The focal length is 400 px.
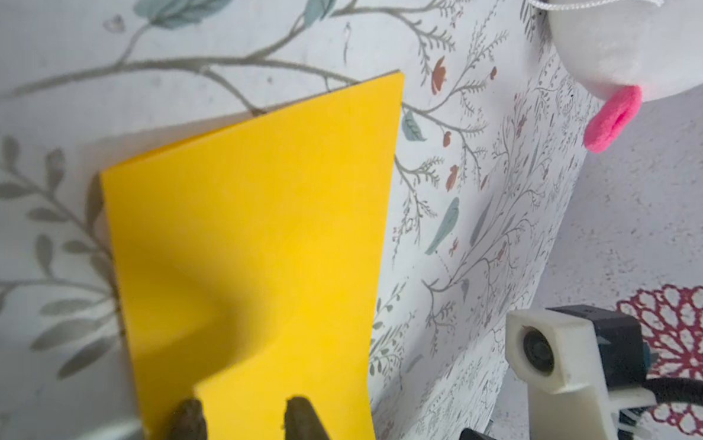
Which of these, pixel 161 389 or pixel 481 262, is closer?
pixel 161 389

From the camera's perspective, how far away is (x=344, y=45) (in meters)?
0.097

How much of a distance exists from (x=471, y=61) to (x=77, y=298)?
0.524 ft

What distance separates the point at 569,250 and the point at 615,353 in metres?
0.479

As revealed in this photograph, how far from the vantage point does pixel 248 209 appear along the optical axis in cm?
8.5

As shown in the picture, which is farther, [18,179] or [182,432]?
[182,432]

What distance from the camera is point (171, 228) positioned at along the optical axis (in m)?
0.069

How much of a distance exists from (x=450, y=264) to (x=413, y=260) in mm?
56

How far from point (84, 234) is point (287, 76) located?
0.167 feet

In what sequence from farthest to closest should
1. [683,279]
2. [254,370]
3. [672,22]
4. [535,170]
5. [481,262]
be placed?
1. [683,279]
2. [535,170]
3. [481,262]
4. [672,22]
5. [254,370]

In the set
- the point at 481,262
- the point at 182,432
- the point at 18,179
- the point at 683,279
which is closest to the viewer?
the point at 18,179

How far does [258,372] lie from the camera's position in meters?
0.107

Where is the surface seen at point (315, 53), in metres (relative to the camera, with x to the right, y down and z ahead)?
(-0.009, -0.035, 0.089)

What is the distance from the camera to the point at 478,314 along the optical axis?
1.150ft

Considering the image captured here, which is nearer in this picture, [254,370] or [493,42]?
[254,370]

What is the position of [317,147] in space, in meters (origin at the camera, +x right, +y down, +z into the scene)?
(-0.009, -0.017, 0.100)

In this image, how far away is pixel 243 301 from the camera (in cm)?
9.3

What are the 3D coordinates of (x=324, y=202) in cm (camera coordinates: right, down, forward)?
(-0.8, -0.4, 10.9)

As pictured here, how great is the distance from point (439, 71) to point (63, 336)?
0.136 m

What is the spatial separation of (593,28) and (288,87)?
0.161 meters

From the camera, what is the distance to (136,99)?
0.056 meters

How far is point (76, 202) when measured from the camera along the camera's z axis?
0.173ft

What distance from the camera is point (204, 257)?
7.8 cm
